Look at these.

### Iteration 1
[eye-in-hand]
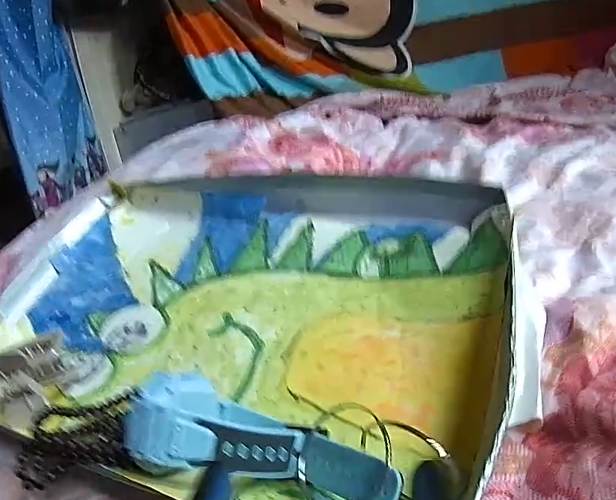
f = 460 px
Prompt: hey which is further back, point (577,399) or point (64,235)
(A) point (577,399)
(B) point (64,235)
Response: (B) point (64,235)

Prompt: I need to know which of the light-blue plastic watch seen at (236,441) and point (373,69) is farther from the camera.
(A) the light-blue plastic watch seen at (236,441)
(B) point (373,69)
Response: (B) point (373,69)


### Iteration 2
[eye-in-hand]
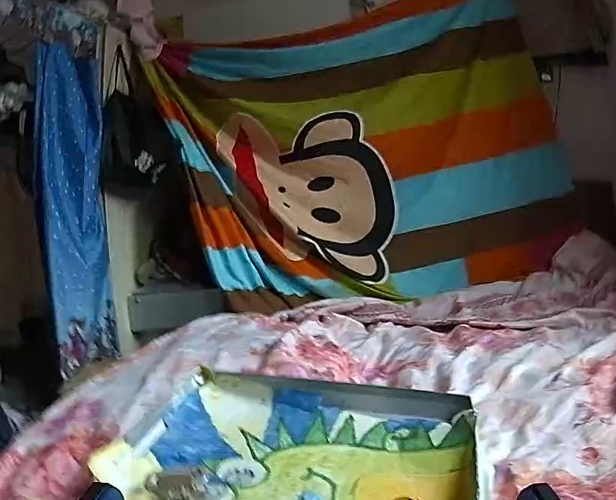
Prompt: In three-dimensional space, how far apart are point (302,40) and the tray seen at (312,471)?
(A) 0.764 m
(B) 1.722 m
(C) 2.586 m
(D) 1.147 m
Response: (B) 1.722 m

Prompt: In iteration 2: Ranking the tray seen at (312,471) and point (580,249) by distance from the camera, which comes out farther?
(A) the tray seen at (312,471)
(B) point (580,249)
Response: (B) point (580,249)

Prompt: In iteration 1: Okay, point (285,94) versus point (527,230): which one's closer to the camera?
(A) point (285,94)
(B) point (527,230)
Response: (B) point (527,230)

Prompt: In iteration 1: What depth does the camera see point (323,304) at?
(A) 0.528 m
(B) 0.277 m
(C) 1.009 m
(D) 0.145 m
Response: (B) 0.277 m

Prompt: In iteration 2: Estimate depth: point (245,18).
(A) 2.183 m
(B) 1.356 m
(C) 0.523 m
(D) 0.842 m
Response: (A) 2.183 m

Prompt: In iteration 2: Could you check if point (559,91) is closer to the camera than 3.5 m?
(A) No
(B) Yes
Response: (B) Yes

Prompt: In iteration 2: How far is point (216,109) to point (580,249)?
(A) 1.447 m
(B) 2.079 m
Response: (A) 1.447 m

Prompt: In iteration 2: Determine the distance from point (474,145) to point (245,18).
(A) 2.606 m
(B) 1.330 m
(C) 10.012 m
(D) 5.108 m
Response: (B) 1.330 m

